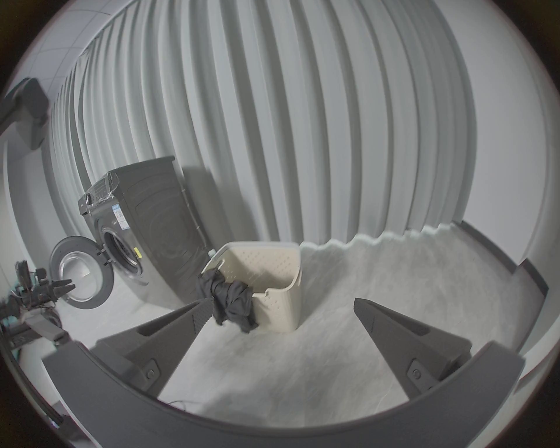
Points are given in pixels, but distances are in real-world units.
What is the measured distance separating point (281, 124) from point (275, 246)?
2.177ft

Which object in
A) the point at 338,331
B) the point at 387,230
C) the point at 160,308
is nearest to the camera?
the point at 338,331

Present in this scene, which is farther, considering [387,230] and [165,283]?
[387,230]

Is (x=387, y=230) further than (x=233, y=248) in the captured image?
Yes

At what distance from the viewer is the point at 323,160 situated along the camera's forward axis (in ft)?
2.768

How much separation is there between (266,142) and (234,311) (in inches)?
33.78

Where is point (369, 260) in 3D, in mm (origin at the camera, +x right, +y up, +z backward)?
(599, -250, -911)

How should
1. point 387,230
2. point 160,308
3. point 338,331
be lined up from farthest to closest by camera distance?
point 387,230 > point 160,308 > point 338,331

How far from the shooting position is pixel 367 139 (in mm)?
775

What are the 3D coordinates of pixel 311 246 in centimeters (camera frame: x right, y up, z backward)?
(24.8, -18.3, -115.8)

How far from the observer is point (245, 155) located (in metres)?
0.836

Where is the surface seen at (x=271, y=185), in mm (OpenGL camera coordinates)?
(-55, 247, -968)

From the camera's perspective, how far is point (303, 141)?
0.809 metres

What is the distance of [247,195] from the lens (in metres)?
1.006

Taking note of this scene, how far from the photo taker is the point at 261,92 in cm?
66.7

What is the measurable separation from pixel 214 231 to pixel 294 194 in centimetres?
67.2

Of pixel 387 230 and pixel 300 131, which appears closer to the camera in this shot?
pixel 300 131

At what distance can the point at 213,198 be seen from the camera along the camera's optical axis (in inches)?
40.91

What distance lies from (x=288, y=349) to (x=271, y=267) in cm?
39.0

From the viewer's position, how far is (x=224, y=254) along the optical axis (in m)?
0.697

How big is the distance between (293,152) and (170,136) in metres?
0.876

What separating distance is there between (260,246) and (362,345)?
2.079 ft

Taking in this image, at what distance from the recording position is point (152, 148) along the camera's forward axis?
2.684ft
